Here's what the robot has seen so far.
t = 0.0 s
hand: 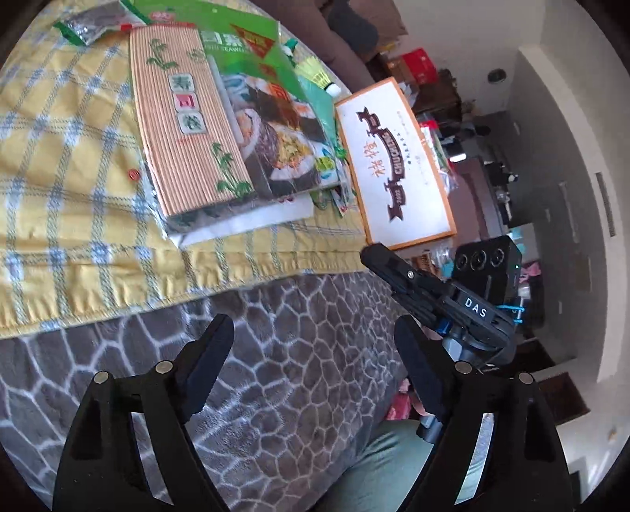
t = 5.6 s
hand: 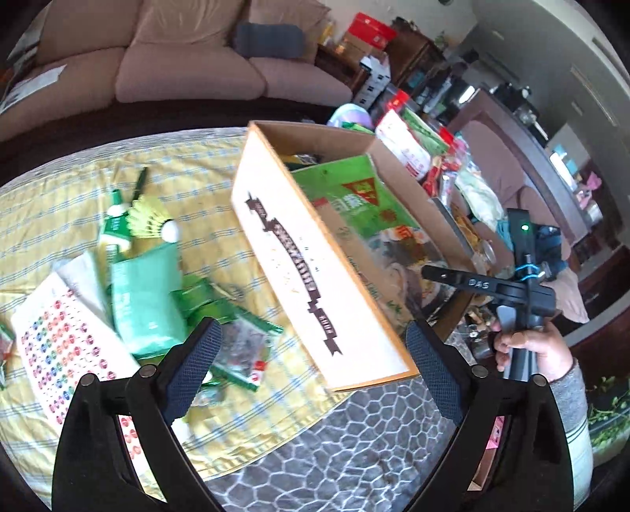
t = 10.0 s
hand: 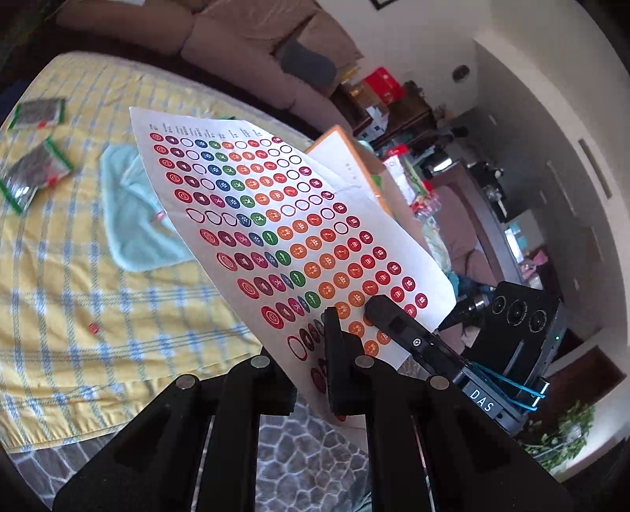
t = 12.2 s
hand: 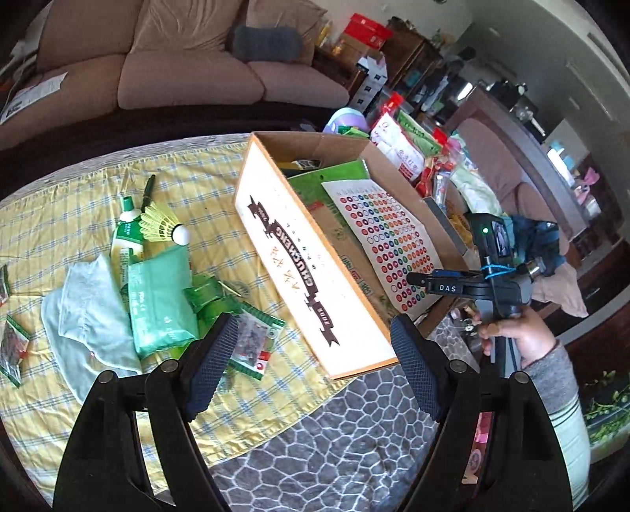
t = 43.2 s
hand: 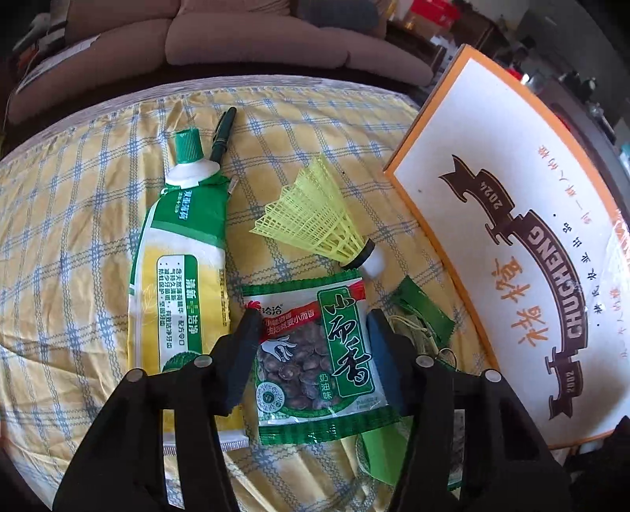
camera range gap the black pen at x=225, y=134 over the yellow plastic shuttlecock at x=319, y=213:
5.2cm
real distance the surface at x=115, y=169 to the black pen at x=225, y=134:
9.5cm
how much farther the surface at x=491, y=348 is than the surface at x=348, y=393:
5.4cm
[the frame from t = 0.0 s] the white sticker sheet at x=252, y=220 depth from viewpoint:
19.2cm
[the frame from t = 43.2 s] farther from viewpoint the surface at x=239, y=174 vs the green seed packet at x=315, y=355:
The surface at x=239, y=174
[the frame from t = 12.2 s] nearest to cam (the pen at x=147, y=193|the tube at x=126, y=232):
The tube
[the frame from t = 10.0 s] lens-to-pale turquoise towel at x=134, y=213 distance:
20.5cm
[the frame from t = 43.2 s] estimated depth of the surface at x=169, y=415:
7.6cm
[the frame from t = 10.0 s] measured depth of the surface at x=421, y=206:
77.7cm
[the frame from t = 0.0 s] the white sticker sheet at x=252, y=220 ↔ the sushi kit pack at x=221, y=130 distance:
7.9cm
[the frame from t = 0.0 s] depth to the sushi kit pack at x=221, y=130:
16.7cm
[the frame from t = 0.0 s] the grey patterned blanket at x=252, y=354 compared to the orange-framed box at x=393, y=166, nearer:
The grey patterned blanket
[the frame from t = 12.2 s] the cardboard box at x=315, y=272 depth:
27.6cm
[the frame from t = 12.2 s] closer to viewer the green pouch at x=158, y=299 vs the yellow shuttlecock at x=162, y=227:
The green pouch
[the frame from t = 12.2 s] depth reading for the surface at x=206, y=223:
37.2cm
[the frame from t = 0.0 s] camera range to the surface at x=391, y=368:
40.6cm
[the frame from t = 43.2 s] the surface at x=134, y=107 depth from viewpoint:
16.7cm
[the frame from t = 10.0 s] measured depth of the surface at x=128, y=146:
22.3cm
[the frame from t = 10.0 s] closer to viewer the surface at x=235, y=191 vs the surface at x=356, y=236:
The surface at x=235, y=191
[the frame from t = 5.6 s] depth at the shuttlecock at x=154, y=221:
24.9cm
